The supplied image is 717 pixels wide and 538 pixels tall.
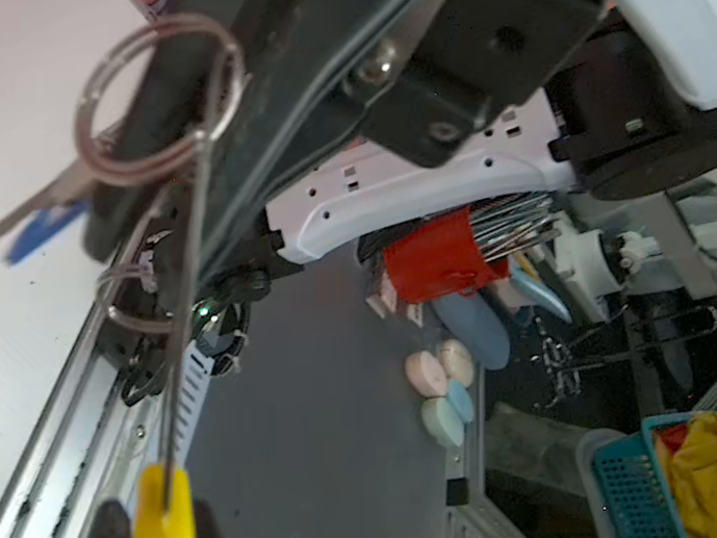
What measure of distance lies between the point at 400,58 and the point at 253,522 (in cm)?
56.1

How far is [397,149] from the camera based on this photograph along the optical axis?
0.555 feet

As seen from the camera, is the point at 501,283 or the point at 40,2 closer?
the point at 40,2

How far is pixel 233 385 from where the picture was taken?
0.660 metres

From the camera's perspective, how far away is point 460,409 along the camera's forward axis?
96.3 cm

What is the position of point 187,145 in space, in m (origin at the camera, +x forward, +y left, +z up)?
(0.094, 0.023, 0.016)

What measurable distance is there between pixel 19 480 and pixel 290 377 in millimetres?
322

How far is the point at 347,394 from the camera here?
808 millimetres

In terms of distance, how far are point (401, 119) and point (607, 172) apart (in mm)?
313

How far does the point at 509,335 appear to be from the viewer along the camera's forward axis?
3.625 feet

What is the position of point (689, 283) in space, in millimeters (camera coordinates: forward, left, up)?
(929, -343, -3)

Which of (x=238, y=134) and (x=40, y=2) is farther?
(x=40, y=2)

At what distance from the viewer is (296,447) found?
0.711 meters

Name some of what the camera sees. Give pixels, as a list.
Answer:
- blue tag (42, 221)

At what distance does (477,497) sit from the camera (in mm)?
945

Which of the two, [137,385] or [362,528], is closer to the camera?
[137,385]

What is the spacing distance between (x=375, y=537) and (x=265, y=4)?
734 mm

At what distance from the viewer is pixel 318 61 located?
101 mm
